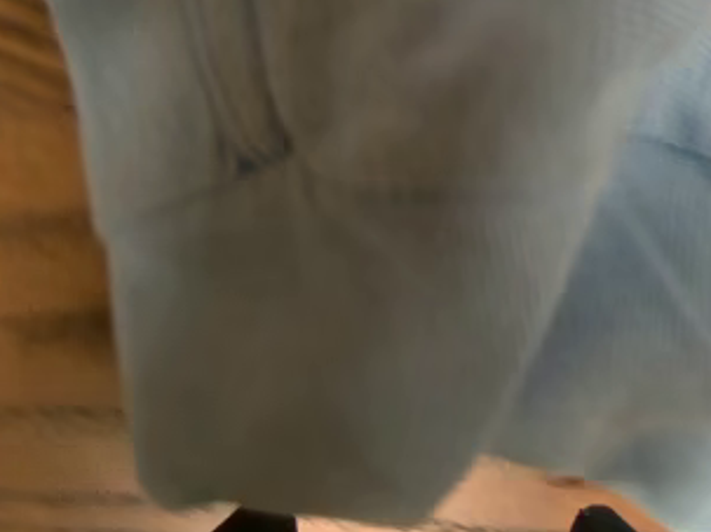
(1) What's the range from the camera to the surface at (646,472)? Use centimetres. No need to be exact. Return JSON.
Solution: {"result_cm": 10}
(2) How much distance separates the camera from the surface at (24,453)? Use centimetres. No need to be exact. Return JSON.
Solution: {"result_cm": 11}
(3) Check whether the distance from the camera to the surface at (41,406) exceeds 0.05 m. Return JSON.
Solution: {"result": true}
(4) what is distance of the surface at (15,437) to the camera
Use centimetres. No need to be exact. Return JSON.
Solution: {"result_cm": 10}
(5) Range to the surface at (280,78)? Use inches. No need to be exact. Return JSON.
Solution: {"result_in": 3}
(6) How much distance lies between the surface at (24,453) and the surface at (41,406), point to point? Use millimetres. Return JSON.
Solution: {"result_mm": 8}
